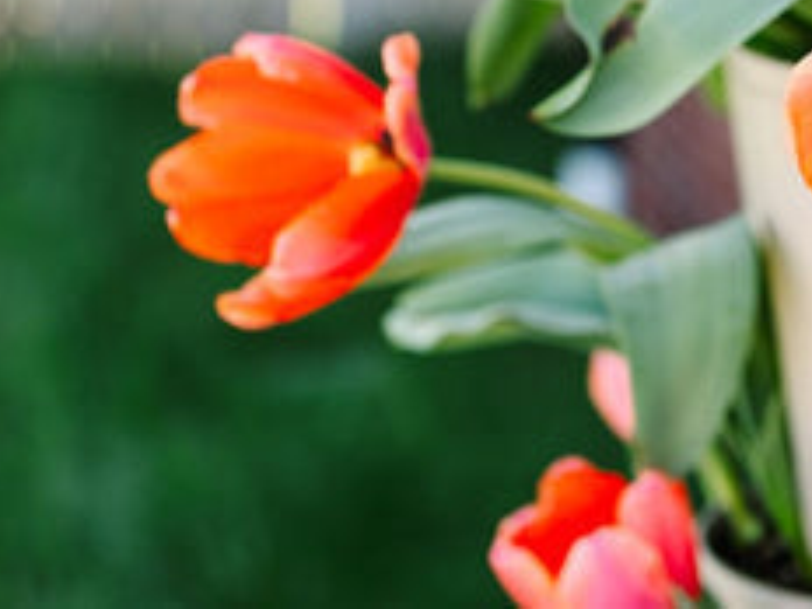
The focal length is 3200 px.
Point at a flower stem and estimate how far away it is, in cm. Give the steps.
Position in the image: (540, 194)
Opposite edges: (432, 159), (649, 236)
Apparent span = sqrt((649 - 432)^2 + (236 - 159)^2) = 230 px
Real span ≈ 6.6 cm
Depth = focal length * real span / apparent span = 3200 * 6.6 / 230 = 91.8 cm
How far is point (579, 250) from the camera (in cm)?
91.6
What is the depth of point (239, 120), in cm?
83.3
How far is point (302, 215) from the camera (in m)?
0.823
